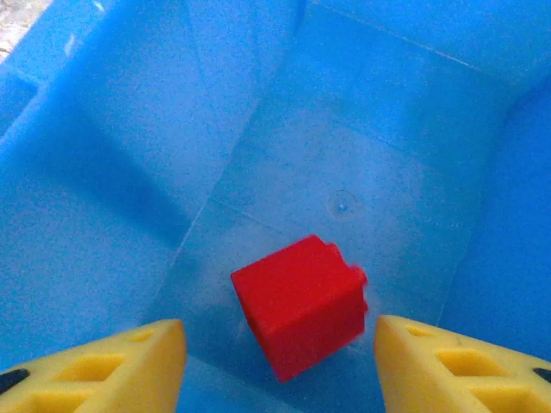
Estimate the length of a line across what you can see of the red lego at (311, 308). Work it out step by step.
Actual size ≈ 4.3 cm
Endpoints: (280, 250), (334, 350)
Apparent size = √((334 - 280)² + (350 - 250)²) = 114 px
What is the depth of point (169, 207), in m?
0.130
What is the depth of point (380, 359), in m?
0.090
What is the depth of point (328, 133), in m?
0.179
